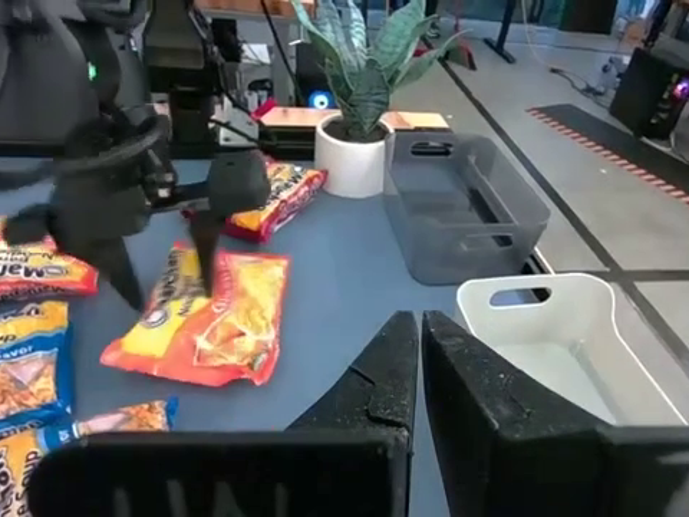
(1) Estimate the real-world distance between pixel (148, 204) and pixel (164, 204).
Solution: A straight line from pixel (148, 204) to pixel (164, 204) would be 1.4 in long.
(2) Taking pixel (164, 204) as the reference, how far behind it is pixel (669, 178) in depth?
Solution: From the camera, pixel (669, 178) is more distant than pixel (164, 204) by 86.4 in.
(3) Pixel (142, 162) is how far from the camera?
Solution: The z-distance from the camera to pixel (142, 162) is 12.5 in.
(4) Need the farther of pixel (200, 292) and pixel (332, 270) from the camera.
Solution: Comparing pixel (332, 270) and pixel (200, 292), the more distant object is pixel (332, 270).
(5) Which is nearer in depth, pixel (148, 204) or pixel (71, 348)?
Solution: Depth-wise, of pixel (148, 204) and pixel (71, 348), the nearer is pixel (148, 204).
